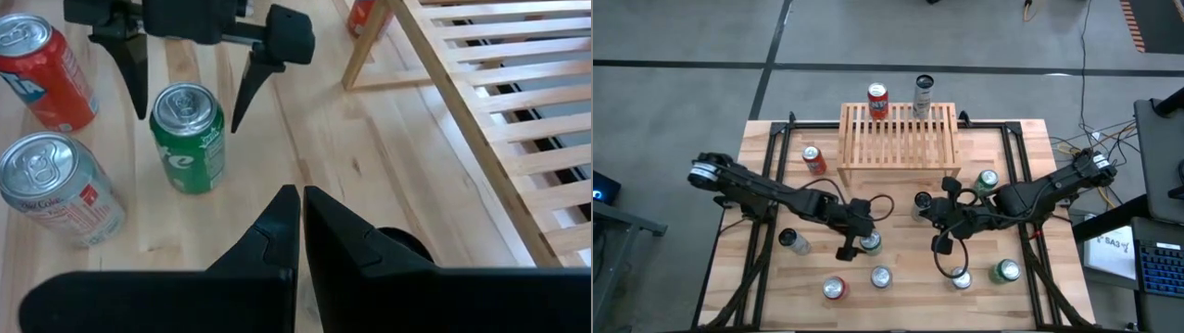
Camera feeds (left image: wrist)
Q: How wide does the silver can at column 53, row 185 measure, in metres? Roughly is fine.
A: About 0.07 metres across.
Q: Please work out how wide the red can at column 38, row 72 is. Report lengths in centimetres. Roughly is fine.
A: The red can at column 38, row 72: about 7 centimetres.
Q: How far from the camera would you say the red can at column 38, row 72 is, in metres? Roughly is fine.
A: About 0.30 metres from the camera.
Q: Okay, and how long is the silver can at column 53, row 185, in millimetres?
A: I make the silver can at column 53, row 185 about 121 millimetres.
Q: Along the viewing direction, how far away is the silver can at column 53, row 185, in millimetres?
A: Somewhere near 238 millimetres.
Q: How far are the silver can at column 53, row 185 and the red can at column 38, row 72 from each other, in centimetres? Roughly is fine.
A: I get 13 centimetres.
